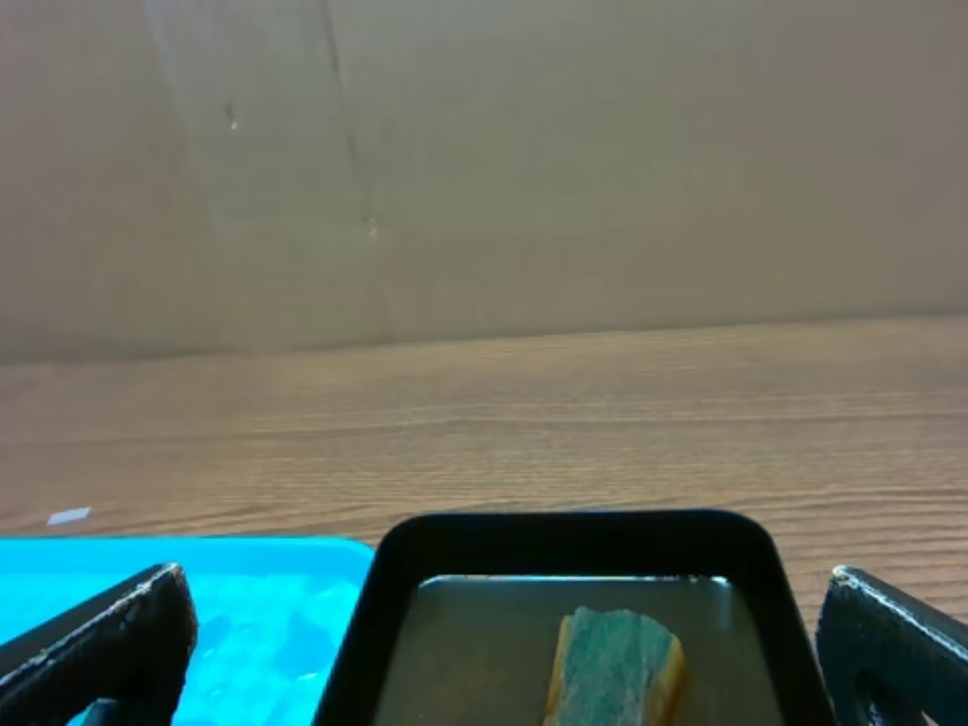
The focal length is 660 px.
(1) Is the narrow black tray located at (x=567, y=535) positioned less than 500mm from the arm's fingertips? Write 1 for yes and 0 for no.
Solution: 1
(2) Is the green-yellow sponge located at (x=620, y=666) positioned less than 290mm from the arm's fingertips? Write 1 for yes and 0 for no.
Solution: 1
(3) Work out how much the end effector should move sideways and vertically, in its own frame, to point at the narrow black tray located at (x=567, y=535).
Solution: 32mm right, 150mm down
